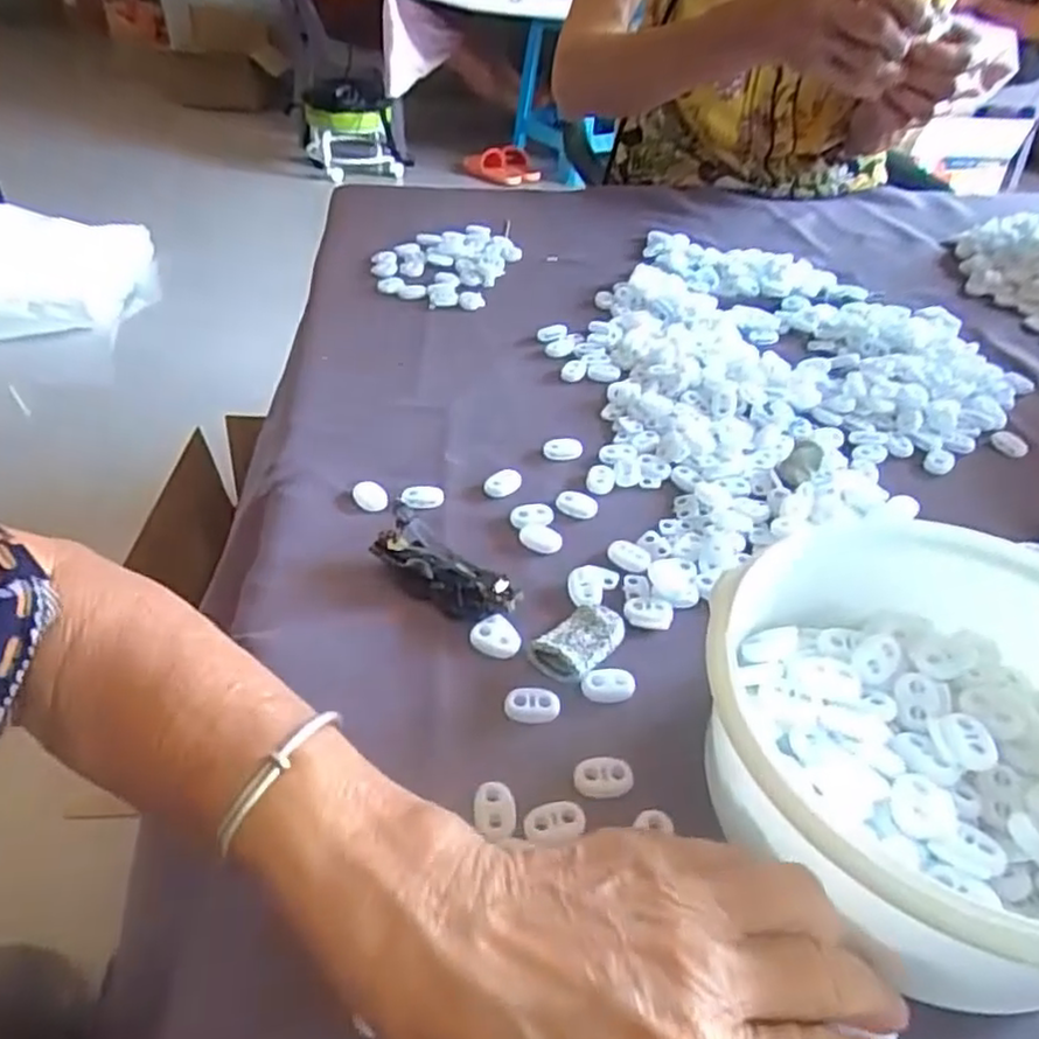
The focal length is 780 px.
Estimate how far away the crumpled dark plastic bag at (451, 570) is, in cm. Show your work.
Opposite edges: (383, 531), (500, 614)
Physical size ≈ 6.7 cm
Size in the image = √((500 − 383)² + (614 − 531)²) = 143 px
Distance = focal length × physical size ÷ size in the image = 780 × 6.7 ÷ 143 = 36.5 cm
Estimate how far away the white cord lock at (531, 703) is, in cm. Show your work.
Opposite edges: (503, 706), (560, 706)
Physical size ≈ 2.4 cm
Size in the image = 560 − 503 = 57 px
Distance = focal length × physical size ÷ size in the image = 780 × 2.4 ÷ 57 = 32.8 cm
